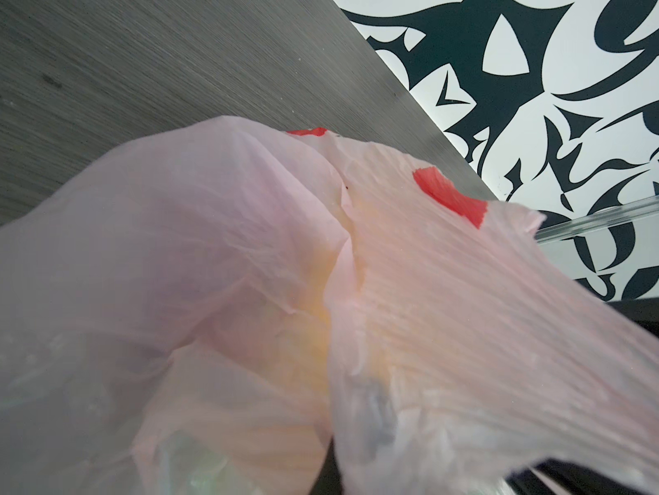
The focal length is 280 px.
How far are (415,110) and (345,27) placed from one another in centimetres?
17.2

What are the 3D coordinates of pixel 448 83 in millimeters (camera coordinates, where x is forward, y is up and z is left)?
(493, 293, -228)

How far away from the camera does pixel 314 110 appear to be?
0.312m

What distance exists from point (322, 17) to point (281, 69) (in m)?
0.140

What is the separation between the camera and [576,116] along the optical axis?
0.500 m

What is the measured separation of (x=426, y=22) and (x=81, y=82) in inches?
18.07

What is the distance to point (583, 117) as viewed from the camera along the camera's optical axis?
0.499m

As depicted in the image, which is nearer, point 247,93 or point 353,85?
point 247,93

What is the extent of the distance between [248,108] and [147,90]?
75 mm

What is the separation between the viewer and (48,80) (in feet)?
0.575

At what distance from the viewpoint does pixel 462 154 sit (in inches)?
24.33

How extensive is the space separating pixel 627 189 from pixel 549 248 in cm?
24.1

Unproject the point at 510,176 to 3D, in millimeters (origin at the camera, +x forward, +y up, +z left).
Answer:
(656, 171, -468)

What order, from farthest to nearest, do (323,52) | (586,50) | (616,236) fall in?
(616,236) → (586,50) → (323,52)

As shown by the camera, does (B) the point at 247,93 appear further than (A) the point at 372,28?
No

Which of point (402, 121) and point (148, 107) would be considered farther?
point (402, 121)

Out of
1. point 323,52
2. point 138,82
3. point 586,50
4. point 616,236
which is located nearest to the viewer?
point 138,82

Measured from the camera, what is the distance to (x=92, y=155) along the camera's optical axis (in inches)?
7.05

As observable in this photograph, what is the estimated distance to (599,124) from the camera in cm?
50.5

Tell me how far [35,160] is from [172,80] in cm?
10.0

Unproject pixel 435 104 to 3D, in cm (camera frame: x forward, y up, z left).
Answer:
(52.9, 27.1, -21.6)

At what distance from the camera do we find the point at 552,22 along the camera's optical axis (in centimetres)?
38.5

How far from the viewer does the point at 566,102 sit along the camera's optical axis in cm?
48.2
